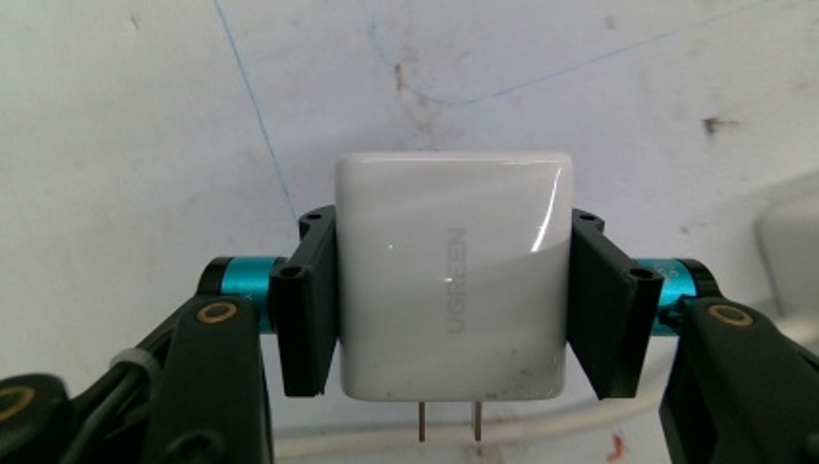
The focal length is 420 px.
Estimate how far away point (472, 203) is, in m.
0.090
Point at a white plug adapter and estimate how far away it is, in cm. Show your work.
Location: (452, 219)
Edges: (453, 153), (453, 399)
Apparent size = 399 - 153 = 246 px
Actual size ≈ 5.5 cm
Distance from the camera = focal length · actual size / apparent size = 420 · 5.5 / 246 = 9.4 cm
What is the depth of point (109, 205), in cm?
16.2
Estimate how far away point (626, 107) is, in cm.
16.6
